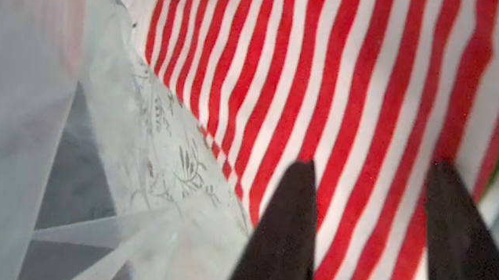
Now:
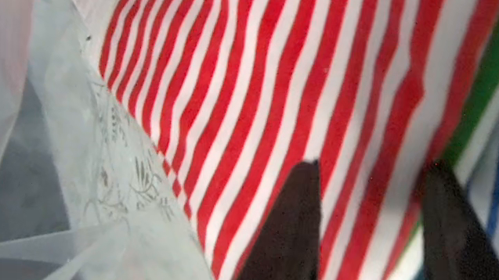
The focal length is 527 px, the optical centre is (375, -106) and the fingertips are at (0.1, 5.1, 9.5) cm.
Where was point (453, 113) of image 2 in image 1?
out of view
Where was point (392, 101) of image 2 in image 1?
[456, 65]
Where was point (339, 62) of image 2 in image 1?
[394, 31]
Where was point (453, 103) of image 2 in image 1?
out of view
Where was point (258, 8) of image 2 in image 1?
out of view
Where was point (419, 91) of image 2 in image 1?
[488, 52]
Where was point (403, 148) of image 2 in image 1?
[473, 112]
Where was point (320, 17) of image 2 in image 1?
out of view
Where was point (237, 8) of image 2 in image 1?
out of view
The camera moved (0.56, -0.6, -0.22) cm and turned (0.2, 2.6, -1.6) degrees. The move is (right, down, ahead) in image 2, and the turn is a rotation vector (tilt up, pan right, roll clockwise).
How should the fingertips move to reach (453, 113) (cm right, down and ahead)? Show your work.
Same point in image 1: out of view, so can't triangulate
Depth: about 9.3 cm
Right of the camera: about 1.4 cm
Down from the camera: about 3.6 cm
From the fingertips = (right, down, depth) - fingertips = (1.4, 3.6, 9.3) - (0.1, 5.1, 9.5) = (1.3, -1.5, -0.2) cm
Between the fingers? maybe
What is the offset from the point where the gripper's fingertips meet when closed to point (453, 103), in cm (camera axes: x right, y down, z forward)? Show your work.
Same point in image 1: out of view, so can't triangulate
Depth: about 9.3 cm
Right of the camera: about 1.4 cm
Down from the camera: about 3.5 cm
From the fingertips = (right, down, depth) - fingertips = (1.4, 3.5, 9.3) - (0.1, 5.1, 9.5) = (1.3, -1.6, -0.2) cm
Between the fingers? maybe
